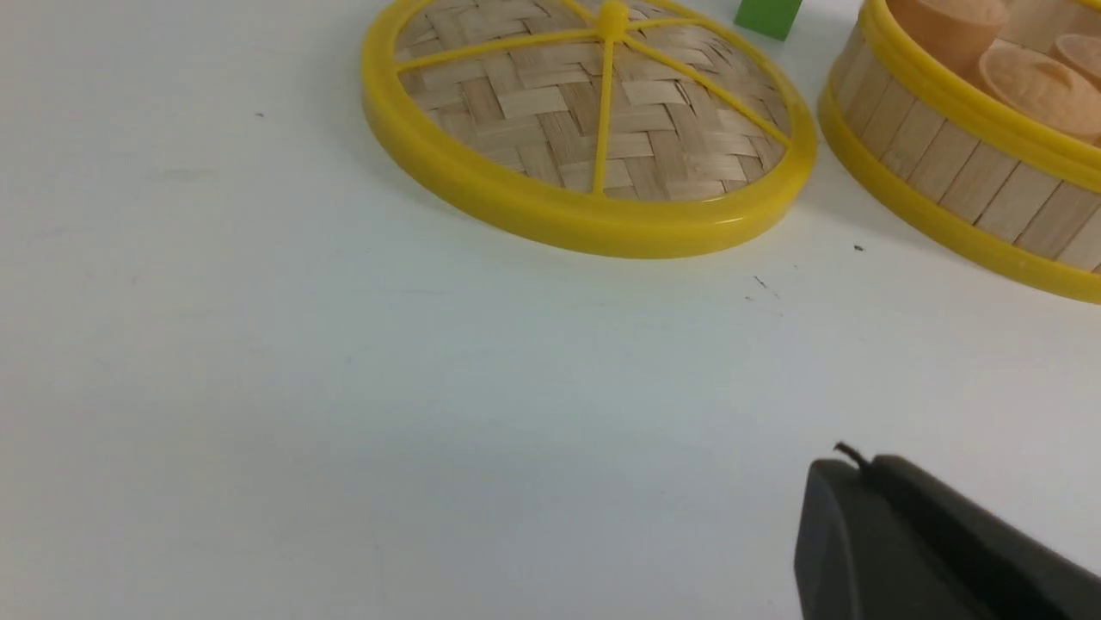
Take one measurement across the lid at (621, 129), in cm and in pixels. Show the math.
Actual span ≈ 21.3 cm
Edge pixels: (370, 129), (813, 129)
Apparent span = 813 − 370 = 443 px
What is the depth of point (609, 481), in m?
0.237
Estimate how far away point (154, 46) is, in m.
0.352
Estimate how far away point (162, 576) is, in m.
0.192
